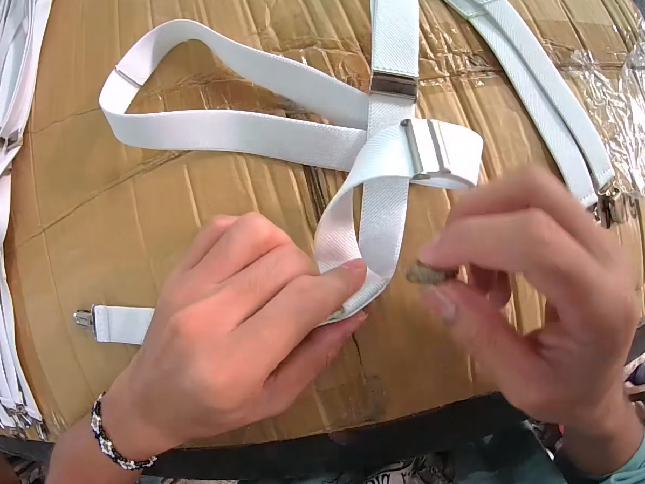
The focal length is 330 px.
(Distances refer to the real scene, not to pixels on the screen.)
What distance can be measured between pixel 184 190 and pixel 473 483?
33.4 cm

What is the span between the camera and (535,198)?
9.8 centimetres

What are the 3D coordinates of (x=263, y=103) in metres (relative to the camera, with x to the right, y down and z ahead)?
(-0.035, -0.086, 0.190)

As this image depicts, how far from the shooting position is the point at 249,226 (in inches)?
5.22

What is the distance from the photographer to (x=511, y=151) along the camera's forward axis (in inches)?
7.08

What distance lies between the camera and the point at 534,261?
0.277 feet

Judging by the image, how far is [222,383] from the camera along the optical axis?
105mm

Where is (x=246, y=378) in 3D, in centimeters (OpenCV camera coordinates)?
(-2.6, 4.8, 10.7)

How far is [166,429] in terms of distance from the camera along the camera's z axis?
5.19 inches

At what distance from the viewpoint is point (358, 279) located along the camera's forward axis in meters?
0.153

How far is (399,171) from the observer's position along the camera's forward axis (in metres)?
0.126

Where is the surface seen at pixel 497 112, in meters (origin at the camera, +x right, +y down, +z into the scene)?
(0.113, -0.084, 0.181)

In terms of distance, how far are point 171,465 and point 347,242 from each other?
0.235 m

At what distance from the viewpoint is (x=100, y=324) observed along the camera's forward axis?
187 mm
